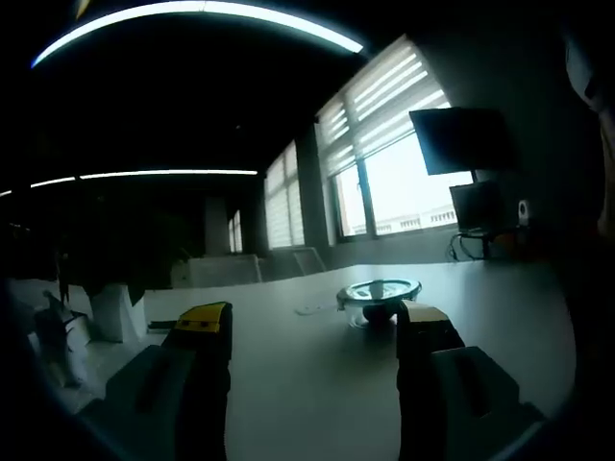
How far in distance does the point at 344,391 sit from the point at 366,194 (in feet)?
6.47

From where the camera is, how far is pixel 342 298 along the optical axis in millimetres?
355

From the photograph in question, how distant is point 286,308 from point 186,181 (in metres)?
4.95

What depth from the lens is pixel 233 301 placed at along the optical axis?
2.081 feet

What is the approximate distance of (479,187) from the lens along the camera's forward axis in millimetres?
809

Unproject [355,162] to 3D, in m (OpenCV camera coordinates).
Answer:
(0.441, -0.613, 2.118)

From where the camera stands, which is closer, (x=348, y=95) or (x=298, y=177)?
(x=348, y=95)

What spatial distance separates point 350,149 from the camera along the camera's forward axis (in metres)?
2.17

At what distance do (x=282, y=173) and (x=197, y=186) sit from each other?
100.35 inches

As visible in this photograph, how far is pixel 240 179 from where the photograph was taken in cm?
484.4

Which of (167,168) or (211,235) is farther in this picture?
(211,235)

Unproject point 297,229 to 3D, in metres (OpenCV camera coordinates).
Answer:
(-0.274, 0.156, 3.295)

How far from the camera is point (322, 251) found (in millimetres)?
2611

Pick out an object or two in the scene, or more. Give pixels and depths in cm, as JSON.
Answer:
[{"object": "container", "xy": [376, 302], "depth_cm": 31.1}]

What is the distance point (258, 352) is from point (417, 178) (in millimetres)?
1636

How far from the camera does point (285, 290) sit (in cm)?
78.1

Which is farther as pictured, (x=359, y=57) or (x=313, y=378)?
(x=359, y=57)

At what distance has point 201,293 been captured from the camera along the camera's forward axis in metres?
0.75
